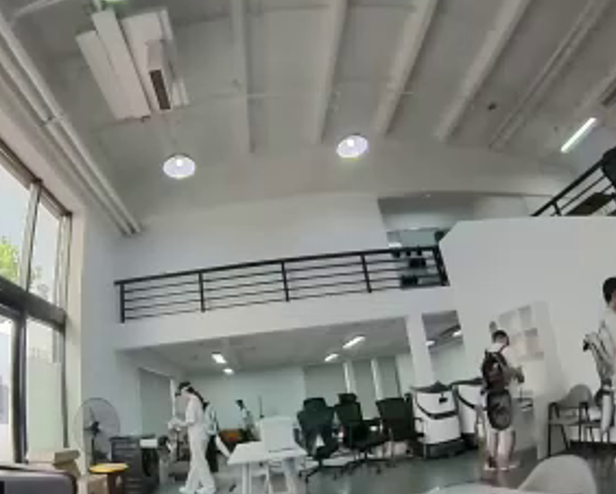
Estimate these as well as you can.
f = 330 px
Could you check if the surface at (77,320) is closer to the camera than 7 m?
(A) Yes
(B) No
(A)
What's the distance between the surface at (101,322) and the surface at (418,462)?
(A) 2.6 m
(B) 5.5 m
(B)
At what distance from the camera does the surface at (101,322) appear?
(A) 4.6 m
(B) 7.1 m
(C) 2.9 m
(A)
